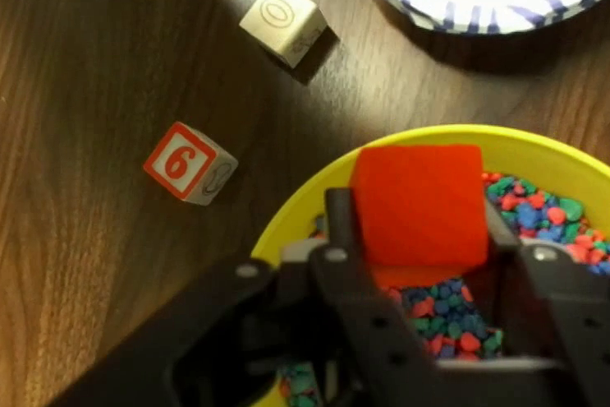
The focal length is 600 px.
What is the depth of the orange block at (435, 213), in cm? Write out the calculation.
True size ≈ 3.1 cm
Endpoints: (359, 219), (483, 210)
Size in pixels = √((483 − 359)² + (219 − 210)²) = 124 px
Distance = focal length × true size ÷ size in pixels = 600 × 3.1 ÷ 124 = 15.0 cm
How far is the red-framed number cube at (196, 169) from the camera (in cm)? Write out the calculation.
True size ≈ 4.0 cm
Endpoints: (159, 142), (221, 188)
Size in pixels = √((221 − 159)² + (188 − 142)²) = 77 px
Distance = focal length × true size ÷ size in pixels = 600 × 4.0 ÷ 77 = 31.2 cm
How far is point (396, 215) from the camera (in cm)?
15.0
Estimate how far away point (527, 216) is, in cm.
23.4
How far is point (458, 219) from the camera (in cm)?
14.9
